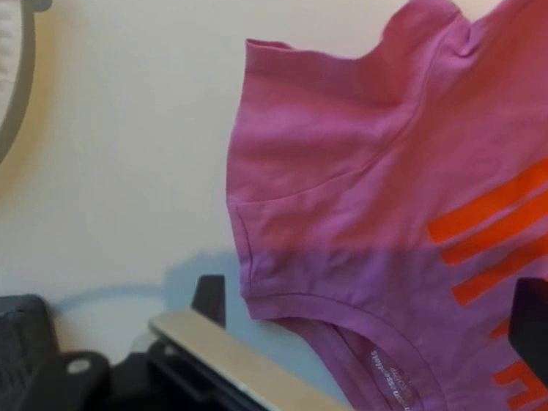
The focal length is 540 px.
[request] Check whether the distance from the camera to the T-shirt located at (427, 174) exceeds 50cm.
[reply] No.
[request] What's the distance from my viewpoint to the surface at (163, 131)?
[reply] 28.3cm.
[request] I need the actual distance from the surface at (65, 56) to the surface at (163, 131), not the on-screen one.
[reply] 6.6cm.
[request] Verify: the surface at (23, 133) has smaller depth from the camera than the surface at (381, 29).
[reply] No.
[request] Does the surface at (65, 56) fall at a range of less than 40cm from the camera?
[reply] Yes.
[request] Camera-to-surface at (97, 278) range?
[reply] 31.7cm.
